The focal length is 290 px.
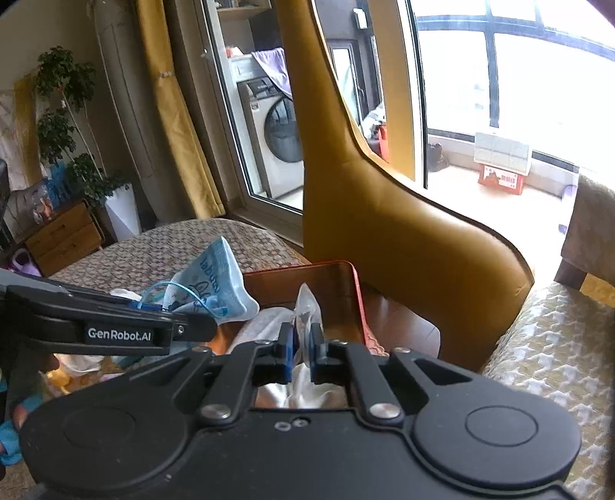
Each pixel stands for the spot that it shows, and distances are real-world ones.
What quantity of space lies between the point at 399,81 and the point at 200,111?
115.4 centimetres

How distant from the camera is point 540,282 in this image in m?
0.368

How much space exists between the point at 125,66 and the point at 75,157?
0.656 m

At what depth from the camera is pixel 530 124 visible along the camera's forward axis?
4.452 feet

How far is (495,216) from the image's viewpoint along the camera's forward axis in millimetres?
1343

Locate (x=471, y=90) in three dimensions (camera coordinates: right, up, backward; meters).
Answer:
(1.246, 1.273, -1.555)

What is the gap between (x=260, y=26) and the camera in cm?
172.1

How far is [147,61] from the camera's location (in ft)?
3.586

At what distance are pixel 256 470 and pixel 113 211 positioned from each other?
6.174ft

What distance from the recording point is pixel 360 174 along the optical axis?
0.618 metres

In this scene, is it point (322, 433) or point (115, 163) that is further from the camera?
point (115, 163)

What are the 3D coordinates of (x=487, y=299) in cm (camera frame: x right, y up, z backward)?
(33.0, -6.5, -42.9)

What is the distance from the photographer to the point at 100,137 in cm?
135.9

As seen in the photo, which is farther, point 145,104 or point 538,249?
point 145,104

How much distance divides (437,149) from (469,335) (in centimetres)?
191.4

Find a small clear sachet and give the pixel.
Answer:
[306, 308]

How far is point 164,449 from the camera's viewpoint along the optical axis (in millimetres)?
41

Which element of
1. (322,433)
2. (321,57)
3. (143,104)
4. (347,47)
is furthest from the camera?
(347,47)
